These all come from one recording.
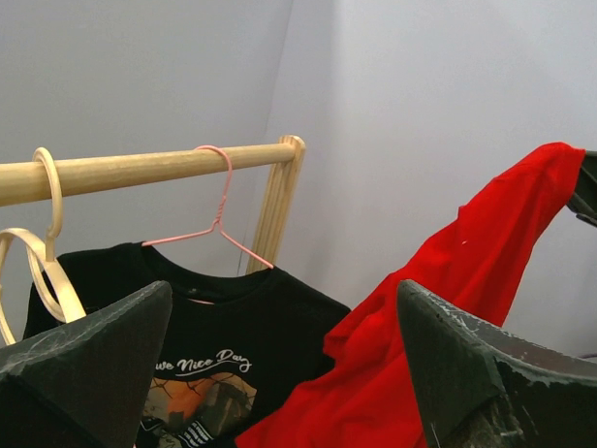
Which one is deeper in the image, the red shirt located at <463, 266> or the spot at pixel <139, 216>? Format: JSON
{"result": "spot at pixel <139, 216>"}
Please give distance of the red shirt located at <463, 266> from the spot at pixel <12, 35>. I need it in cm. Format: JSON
{"result_cm": 63.8}
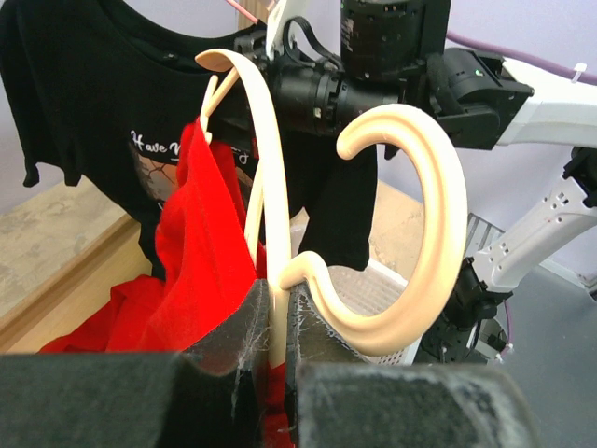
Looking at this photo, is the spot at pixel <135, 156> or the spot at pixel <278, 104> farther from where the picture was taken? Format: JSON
{"result": "spot at pixel <135, 156>"}
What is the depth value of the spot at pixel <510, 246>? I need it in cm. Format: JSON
{"result_cm": 51.7}
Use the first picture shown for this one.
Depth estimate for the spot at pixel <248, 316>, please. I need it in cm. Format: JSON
{"result_cm": 50.6}
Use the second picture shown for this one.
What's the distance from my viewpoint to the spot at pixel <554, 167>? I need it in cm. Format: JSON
{"result_cm": 71.2}
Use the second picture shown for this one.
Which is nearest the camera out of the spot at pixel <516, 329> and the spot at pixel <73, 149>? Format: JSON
{"result": "spot at pixel <73, 149>"}
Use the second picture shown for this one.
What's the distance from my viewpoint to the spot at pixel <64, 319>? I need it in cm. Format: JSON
{"result_cm": 55.5}
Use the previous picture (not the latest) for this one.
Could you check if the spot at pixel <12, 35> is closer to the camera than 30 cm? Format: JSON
{"result": false}
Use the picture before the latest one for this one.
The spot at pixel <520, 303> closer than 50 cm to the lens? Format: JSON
{"result": false}
